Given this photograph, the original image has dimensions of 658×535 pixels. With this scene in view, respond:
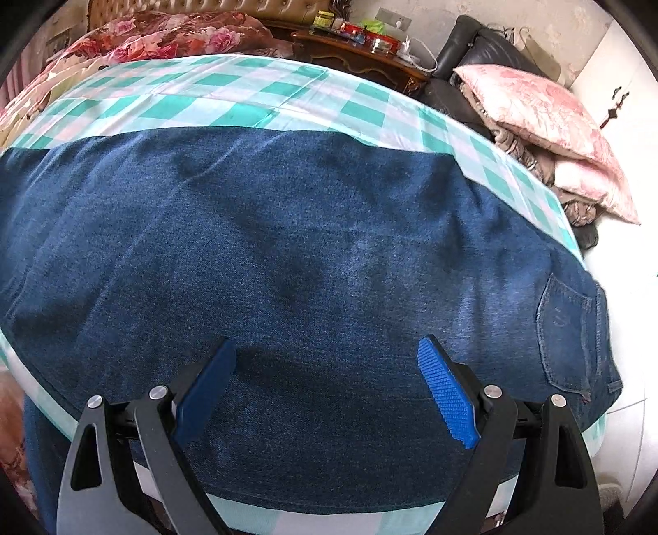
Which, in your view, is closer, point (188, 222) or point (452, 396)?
point (452, 396)

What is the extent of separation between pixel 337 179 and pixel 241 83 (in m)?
0.256

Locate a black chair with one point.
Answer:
[472, 45]

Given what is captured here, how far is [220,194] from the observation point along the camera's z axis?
0.492ft

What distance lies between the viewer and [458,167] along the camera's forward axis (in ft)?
0.753

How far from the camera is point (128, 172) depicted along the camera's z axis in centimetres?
14.0

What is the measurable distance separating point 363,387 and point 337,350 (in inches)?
0.93

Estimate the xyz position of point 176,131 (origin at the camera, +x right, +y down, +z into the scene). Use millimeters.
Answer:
(-134, -123, 165)

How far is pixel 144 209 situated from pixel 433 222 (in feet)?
0.693

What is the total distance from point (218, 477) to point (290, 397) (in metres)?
0.057

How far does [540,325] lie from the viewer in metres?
0.166

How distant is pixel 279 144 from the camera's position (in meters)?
0.176

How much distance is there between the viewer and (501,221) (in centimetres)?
20.4

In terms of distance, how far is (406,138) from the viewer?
0.281 m

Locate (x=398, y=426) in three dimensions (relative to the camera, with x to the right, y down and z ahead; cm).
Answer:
(3.5, 8.1, 11.3)

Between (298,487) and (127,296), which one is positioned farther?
(127,296)

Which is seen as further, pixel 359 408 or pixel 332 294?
pixel 332 294

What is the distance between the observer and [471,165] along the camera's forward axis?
306mm
